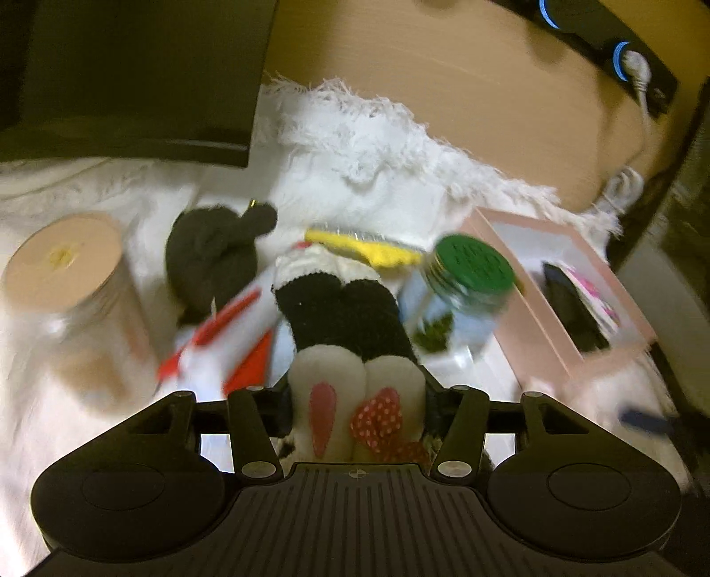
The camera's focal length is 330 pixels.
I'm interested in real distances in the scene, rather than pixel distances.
| measured distance the spot at (499, 348) to the spot at (434, 43) | 320 millimeters |
| measured distance the spot at (498, 444) to the spot at (468, 27) | 402 millimeters |
| measured distance the spot at (393, 121) to the spot at (563, 310) | 274 millimeters |
| the spot at (468, 27) depth estimate | 260 millimeters |
